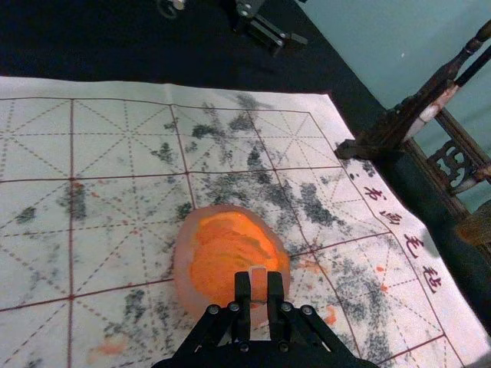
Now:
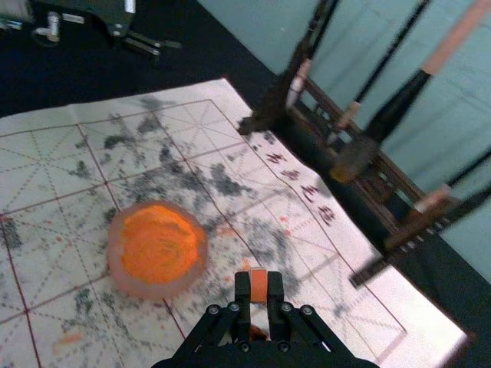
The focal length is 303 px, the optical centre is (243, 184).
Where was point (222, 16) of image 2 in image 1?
[332, 34]
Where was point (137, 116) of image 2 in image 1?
[231, 111]
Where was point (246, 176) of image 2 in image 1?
[339, 206]
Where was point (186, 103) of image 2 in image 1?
[284, 111]
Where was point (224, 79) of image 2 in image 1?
[326, 95]
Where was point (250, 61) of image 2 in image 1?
[355, 84]
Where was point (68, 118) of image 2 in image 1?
[163, 96]
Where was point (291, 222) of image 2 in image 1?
[389, 276]
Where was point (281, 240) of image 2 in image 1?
[376, 295]
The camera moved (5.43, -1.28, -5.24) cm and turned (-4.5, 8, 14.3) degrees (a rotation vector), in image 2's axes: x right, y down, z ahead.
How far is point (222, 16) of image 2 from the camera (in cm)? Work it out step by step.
Match in image 1: (332, 34)
Lens distortion: small
Corrected for the turn = (332, 34) rotated by (4.5, -8, -14.3) degrees = (248, -6)
Shift in x = 248 - 222 = 26 px
Pixels from centre = 248 - 243 = 5 px
Depth = (focal length * move right - pixels from centre * move ahead) / shift = (303 * 5.43 - 5 * (-5.24)) / 26 = (1645.29 - (-26.2)) / 26 = 1671.49 / 26 = 64.3 cm
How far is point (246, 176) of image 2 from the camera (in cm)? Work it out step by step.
Match in image 1: (339, 206)
Lens distortion: small
Corrected for the turn = (339, 206) rotated by (4.5, -8, -14.3) degrees = (294, 164)
Shift in x = 294 - 246 = 48 px
Pixels from centre = 294 - 243 = 51 px
Depth = (focal length * move right - pixels from centre * move ahead) / shift = (303 * 5.43 - 51 * (-5.24)) / 48 = (1645.29 - (-267.24)) / 48 = 1912.53 / 48 = 39.8 cm
